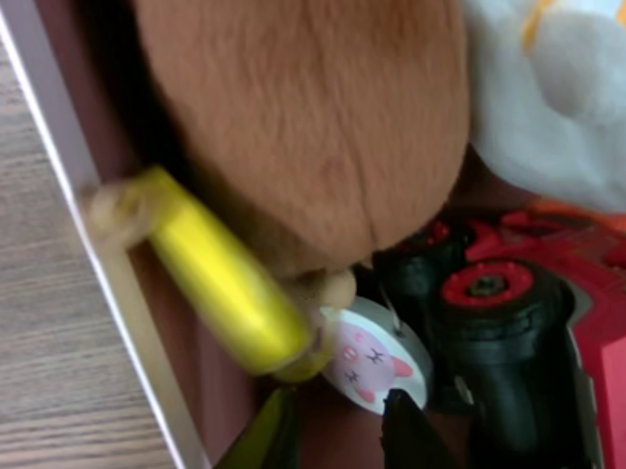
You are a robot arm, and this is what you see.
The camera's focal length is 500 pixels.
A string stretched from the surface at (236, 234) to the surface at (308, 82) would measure 4 cm.
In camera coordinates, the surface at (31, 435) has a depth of 21 cm.
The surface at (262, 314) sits 11 cm from the camera.
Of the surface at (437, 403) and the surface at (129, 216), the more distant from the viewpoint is the surface at (437, 403).
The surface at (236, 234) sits 11 cm from the camera.
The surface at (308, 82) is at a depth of 9 cm.
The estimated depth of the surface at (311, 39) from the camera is 9 cm.
